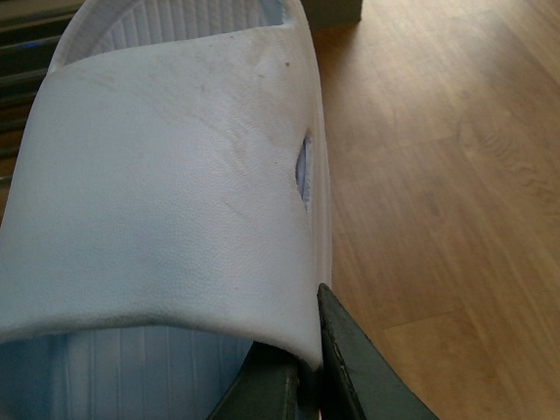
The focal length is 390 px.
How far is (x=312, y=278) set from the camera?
3.24 inches

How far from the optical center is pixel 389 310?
0.486 metres

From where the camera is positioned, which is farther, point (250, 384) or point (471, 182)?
point (471, 182)

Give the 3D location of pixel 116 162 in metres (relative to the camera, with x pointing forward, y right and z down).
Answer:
(0.079, -0.033, -0.010)

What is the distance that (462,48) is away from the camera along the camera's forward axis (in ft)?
2.373

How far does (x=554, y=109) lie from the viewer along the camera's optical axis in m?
0.643

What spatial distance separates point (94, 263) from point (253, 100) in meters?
0.047

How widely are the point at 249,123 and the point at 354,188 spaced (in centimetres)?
51.2

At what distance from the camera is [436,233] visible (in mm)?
542

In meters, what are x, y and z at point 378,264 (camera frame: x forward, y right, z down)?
(0.518, 0.131, 0.072)

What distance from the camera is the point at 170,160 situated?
0.251ft

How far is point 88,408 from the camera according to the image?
110 millimetres

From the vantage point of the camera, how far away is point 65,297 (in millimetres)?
67

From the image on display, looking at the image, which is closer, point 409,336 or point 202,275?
point 202,275

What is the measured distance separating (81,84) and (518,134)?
0.688 metres

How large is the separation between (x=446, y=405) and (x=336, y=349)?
443mm

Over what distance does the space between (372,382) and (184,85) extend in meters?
0.070

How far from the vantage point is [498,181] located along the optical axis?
0.577 meters

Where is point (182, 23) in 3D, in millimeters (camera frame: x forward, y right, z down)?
(126, -32, -61)

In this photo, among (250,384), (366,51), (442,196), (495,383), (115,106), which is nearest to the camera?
(250,384)

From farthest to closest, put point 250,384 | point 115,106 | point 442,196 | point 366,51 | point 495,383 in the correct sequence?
1. point 366,51
2. point 442,196
3. point 495,383
4. point 115,106
5. point 250,384

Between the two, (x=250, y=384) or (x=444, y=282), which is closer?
(x=250, y=384)

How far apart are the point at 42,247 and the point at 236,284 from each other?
0.039 m
